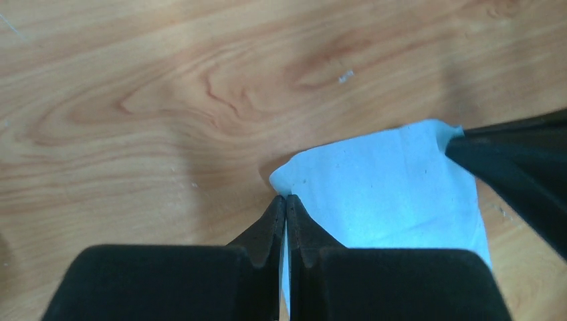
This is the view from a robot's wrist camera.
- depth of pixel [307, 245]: 3.3 inches.
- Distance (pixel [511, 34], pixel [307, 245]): 7.4 inches.
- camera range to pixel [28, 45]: 4.7 inches.
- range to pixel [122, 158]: 5.3 inches.
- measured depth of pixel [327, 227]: 6.3 inches.
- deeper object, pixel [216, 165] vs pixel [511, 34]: Pixel [511, 34].
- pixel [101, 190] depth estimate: 5.2 inches.
